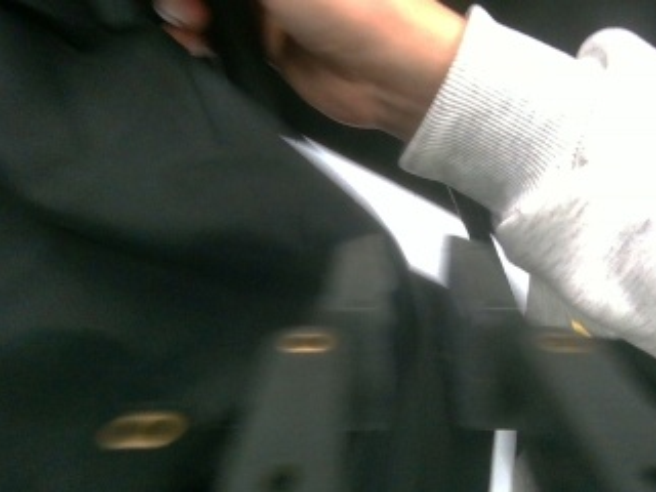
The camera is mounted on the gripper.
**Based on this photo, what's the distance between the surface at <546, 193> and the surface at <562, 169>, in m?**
About 0.011 metres, straight-line.

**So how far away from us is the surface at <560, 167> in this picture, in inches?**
I'd estimate 6.4 inches.

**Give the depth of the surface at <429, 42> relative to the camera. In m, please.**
0.164 metres or so.

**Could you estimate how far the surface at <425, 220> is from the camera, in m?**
That's 0.386 metres.

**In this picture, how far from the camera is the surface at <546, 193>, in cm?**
Roughly 16.5 centimetres from the viewpoint.

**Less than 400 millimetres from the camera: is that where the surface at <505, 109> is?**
yes

